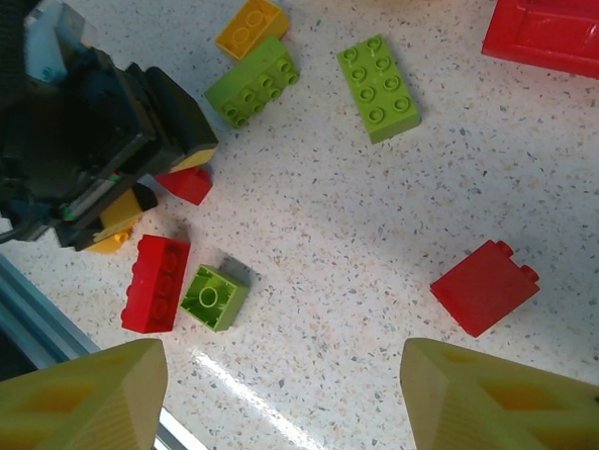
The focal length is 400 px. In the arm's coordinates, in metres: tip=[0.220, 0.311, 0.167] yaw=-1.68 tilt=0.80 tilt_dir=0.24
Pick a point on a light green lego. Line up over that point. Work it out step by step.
Light green lego: pixel (387, 106)
Where the gripper would land: (370, 338)
Offset right in the picture ~ 0.022 m
Offset up in the picture ~ 0.137 m
Picture right, in the arm's axes = (cos(yaw), sin(yaw)) = (cos(-1.68), sin(-1.68)) = (-0.109, -0.994)
Picture up, in the arm's axes = (-sin(yaw), cos(yaw)) = (0.994, -0.109)
Move = offset right * picture right + offset up * picture up = 0.022 * (-0.109, -0.994) + 0.137 * (0.994, -0.109) = (0.134, -0.037) m
New position = tip + move = (0.220, 0.311) + (0.134, -0.037) = (0.354, 0.274) m
Distance to move = sqrt(0.134**2 + (-0.037)**2) = 0.139 m
Already lined up (within 0.02 m)? 0.139 >= 0.02, so no
